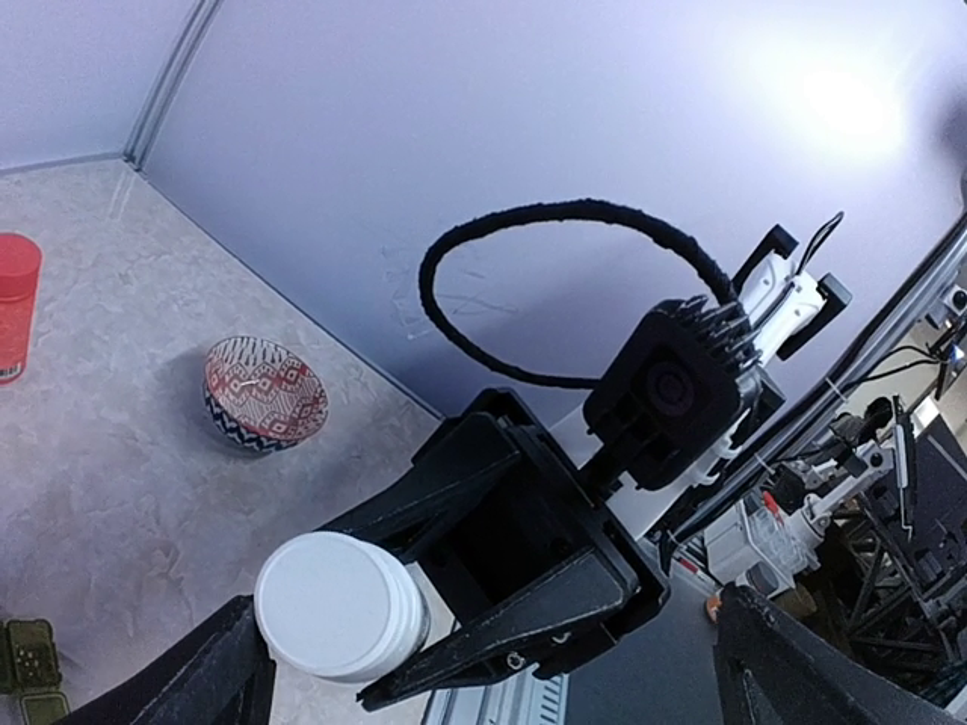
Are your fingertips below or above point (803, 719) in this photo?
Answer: In the photo, the fingertips are above point (803, 719).
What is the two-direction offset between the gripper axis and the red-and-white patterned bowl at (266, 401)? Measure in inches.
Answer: In the end effector's frame, pointing the fingers straight at the red-and-white patterned bowl at (266, 401) calls for a shift of 8.0 in to the left and 5.9 in down.
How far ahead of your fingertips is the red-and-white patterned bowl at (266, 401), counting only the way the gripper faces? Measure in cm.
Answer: About 34.6 cm.
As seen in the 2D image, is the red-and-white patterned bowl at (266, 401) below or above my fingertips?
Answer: In the 2D image, the red-and-white patterned bowl at (266, 401) is above the fingertips.
